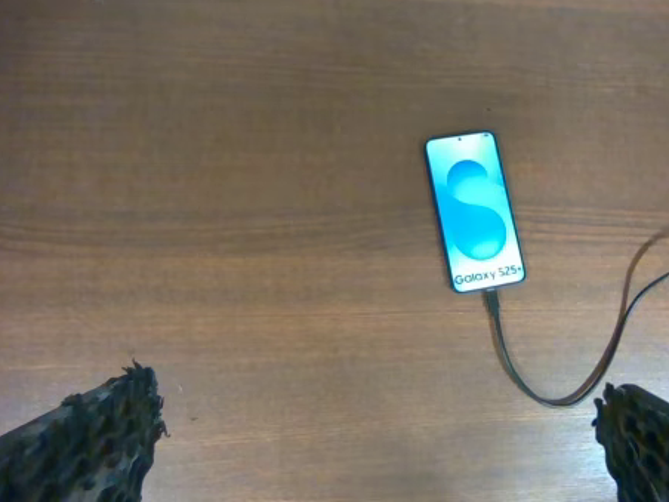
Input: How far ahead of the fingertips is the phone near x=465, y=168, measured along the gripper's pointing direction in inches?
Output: 15.8 inches
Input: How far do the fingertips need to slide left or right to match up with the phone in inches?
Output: 3.1 inches right
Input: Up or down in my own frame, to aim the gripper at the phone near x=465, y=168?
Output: down
